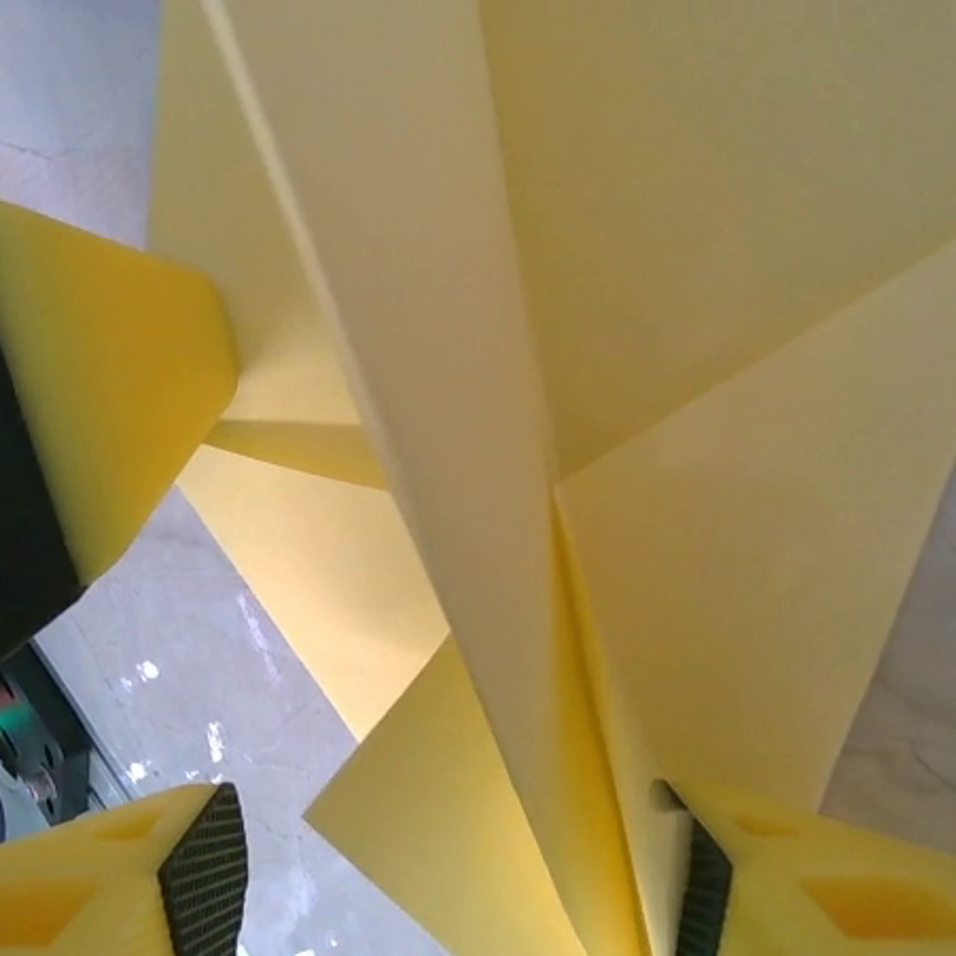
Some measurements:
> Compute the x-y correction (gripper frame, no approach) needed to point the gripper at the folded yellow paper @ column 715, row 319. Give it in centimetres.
2.7 cm to the right; 5.3 cm up
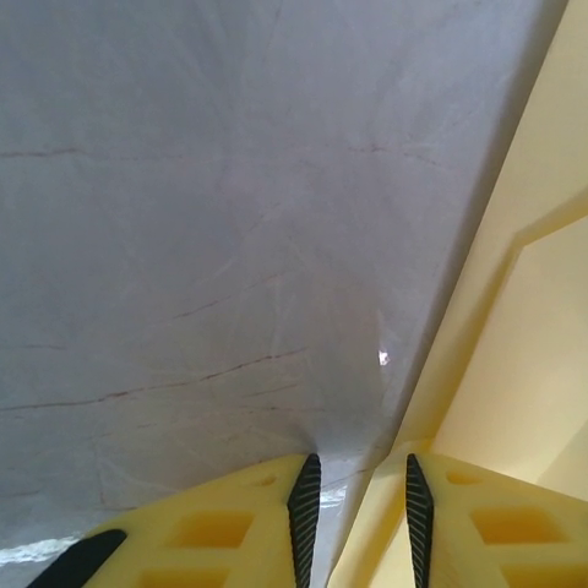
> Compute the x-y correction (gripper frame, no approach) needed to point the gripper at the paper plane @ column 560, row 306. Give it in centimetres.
4.0 cm to the right; 2.9 cm up
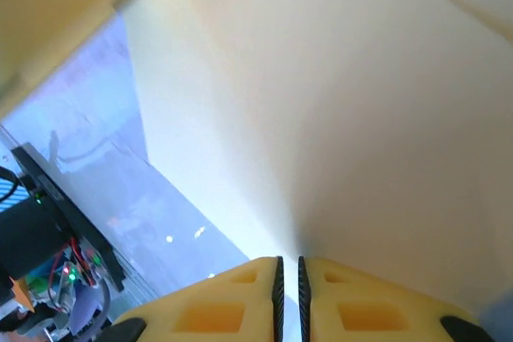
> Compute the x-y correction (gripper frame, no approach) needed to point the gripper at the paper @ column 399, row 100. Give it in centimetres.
1.4 cm to the right; 5.3 cm up
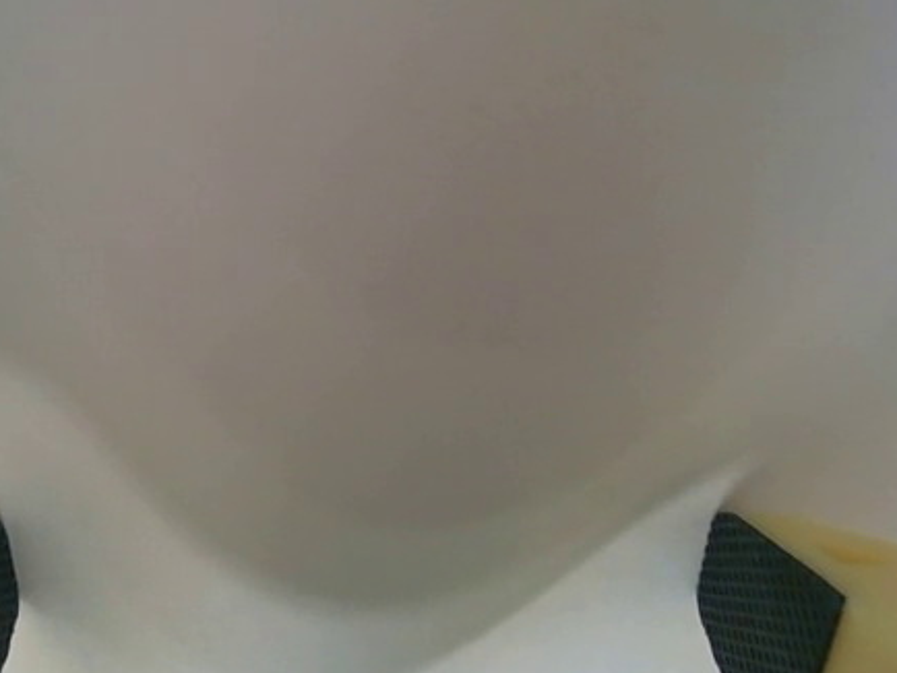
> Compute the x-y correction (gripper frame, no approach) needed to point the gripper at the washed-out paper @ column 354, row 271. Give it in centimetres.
0.0 cm to the left; 3.7 cm up
